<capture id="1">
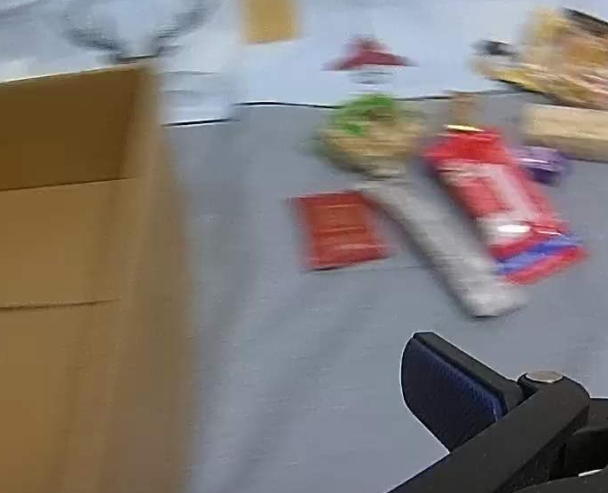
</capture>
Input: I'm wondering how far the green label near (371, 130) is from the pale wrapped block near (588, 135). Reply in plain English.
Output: ~7.3 inches
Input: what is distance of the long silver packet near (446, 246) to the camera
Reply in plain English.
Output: Roughly 18.4 inches.
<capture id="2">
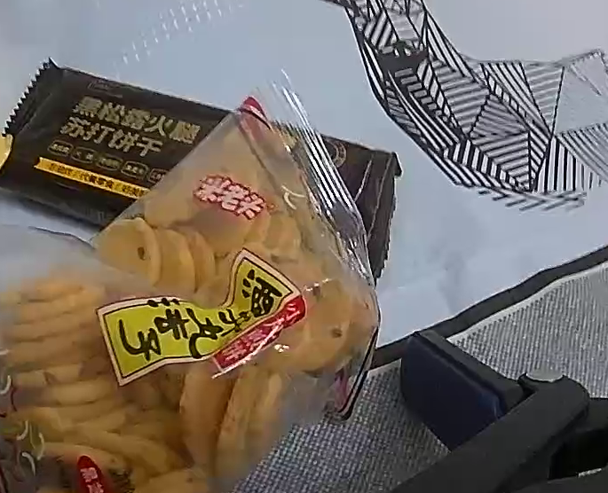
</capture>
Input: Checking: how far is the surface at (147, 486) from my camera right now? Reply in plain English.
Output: I'd say 4.5 inches.
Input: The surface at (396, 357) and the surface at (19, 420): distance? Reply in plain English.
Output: I'd say 3.4 inches.
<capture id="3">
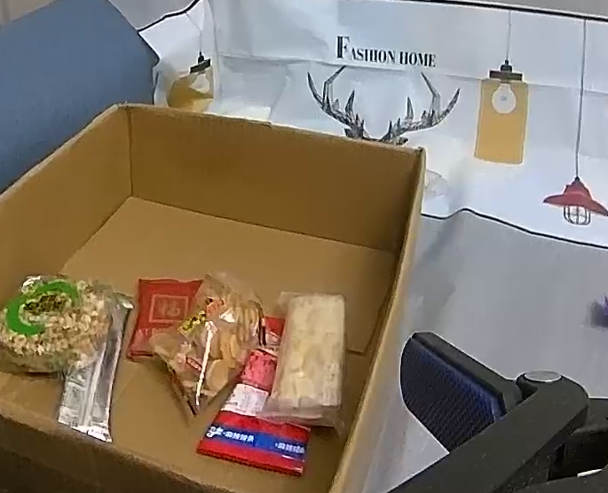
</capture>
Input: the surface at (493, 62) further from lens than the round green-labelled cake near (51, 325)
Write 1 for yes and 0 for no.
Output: 1
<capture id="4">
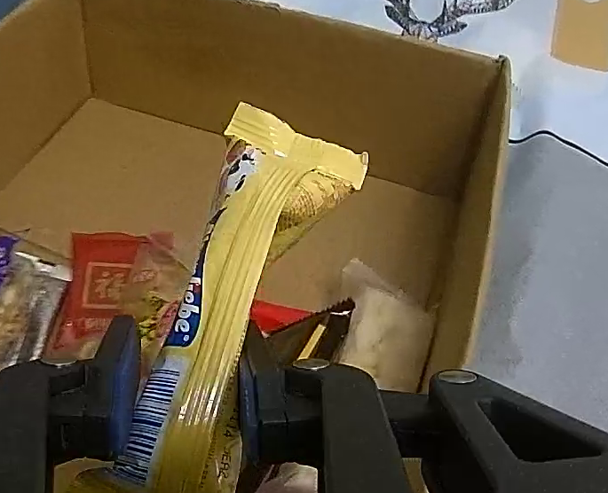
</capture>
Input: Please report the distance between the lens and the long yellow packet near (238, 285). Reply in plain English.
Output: Roughly 5.2 inches from the viewpoint.
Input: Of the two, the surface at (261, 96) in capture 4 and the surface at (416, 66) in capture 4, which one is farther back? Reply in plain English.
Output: The surface at (261, 96) in capture 4, by depth.
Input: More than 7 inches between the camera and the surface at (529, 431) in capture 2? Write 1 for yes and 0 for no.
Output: 0
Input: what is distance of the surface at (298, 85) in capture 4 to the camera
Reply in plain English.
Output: Estimated at 15.2 inches.
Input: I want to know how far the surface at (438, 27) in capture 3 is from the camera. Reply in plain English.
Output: Looks like 30.6 inches.
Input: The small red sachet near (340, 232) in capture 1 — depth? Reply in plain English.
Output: The camera is 19.3 inches from the small red sachet near (340, 232) in capture 1.
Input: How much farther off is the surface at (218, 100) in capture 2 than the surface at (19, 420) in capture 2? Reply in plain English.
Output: Depth difference is 3.6 inches.
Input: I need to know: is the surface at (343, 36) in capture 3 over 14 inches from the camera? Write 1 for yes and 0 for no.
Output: 1
